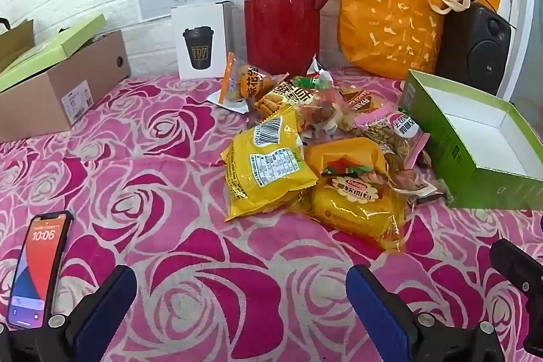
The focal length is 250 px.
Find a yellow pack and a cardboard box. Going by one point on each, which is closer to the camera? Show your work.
Yellow pack: at (269, 170), depth ≈ 19.8 cm
Cardboard box: at (47, 103), depth ≈ 31.7 cm
Comparison: 19.8 < 31.7
Answer: yellow pack
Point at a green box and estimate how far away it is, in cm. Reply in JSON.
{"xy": [56, 49], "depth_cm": 28.5}
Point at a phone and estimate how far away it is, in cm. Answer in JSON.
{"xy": [35, 274], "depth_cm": 18.6}
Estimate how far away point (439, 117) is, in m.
0.227
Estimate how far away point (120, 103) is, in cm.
38.9
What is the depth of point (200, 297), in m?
0.177
